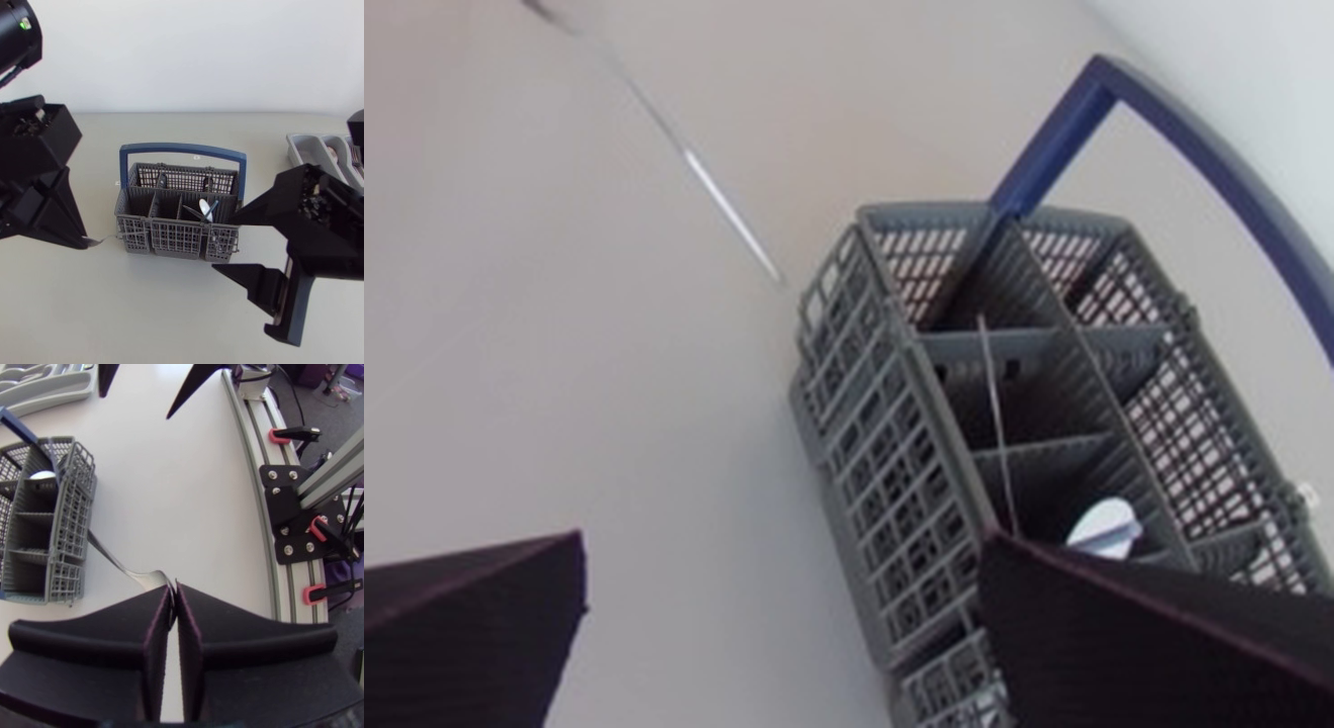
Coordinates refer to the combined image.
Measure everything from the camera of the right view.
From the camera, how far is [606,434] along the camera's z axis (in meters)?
0.35

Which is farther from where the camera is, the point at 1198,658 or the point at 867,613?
the point at 867,613

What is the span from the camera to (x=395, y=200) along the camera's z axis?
395mm

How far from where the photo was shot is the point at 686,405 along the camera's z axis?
379mm

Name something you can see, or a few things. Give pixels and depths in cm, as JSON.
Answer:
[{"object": "basket", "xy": [1062, 469], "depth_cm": 29.7}]

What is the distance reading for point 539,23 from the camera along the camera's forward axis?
53.4cm

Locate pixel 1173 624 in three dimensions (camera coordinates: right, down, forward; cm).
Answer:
(2.9, 2.3, 6.7)

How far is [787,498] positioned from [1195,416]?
0.19m

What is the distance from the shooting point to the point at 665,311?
16.11 inches

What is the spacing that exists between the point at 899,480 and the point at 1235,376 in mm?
351

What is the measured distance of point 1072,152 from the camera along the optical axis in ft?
1.02

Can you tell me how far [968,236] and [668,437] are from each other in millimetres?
162

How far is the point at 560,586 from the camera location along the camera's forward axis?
0.10 metres

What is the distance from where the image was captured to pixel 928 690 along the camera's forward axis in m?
0.28

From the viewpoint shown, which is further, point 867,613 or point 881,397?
point 867,613

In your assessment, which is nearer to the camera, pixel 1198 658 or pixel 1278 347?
pixel 1198 658

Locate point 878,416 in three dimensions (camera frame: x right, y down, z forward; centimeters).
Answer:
(1.1, 1.9, 30.3)

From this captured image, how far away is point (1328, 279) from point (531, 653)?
0.22 meters
